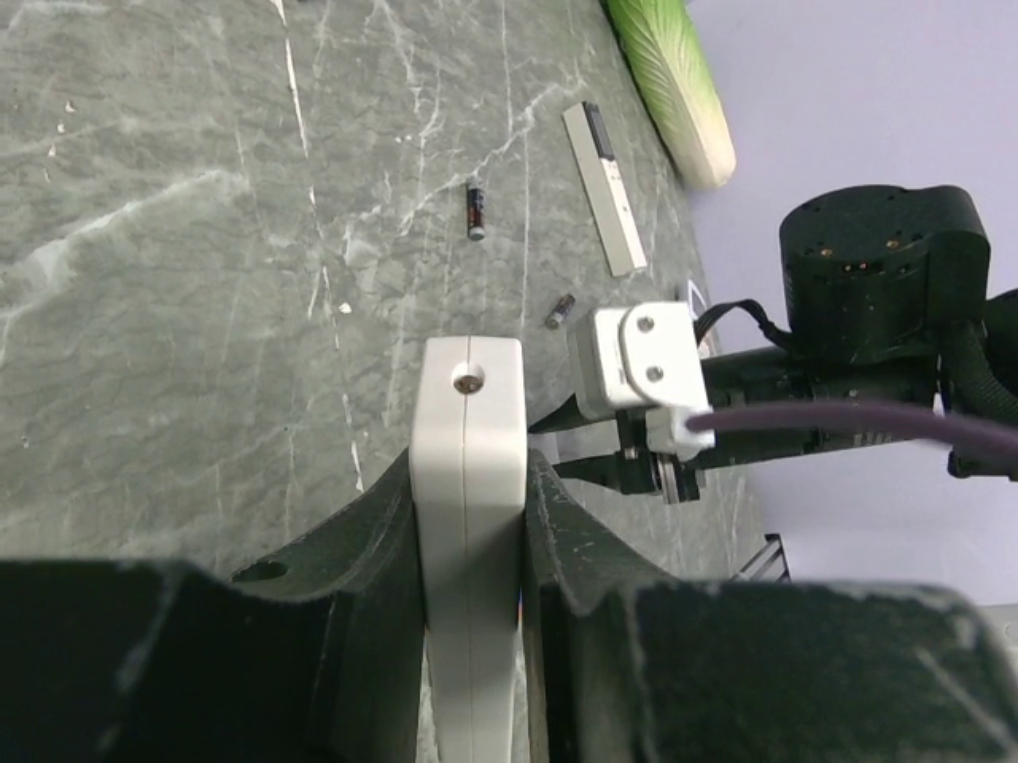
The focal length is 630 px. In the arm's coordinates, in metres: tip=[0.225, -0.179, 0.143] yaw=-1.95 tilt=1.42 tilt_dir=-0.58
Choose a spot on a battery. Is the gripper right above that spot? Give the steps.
Battery: at (567, 301)
Going straight down, the gripper lands at: (198, 524)
Gap right in the picture ≈ 0.229 m
Gap up in the picture ≈ 0.208 m
Picture right, in the arm's axes = (cos(yaw), sin(yaw)) = (cos(-1.95), sin(-1.95)) = (-0.370, -0.929)
Picture up, in the arm's axes = (-sin(yaw), cos(yaw)) = (0.929, -0.370)
Move = gap right × picture right + gap up × picture up = 0.229 × (-0.370, -0.929) + 0.208 × (0.929, -0.370) = (0.109, -0.290) m
New position = tip + move = (0.225, -0.179) + (0.109, -0.290) = (0.334, -0.469) m
Length of the move = √(0.109² + (-0.290)²) = 0.310 m
Lined up (within 0.02 m)? 0.310 ≥ 0.02, so no
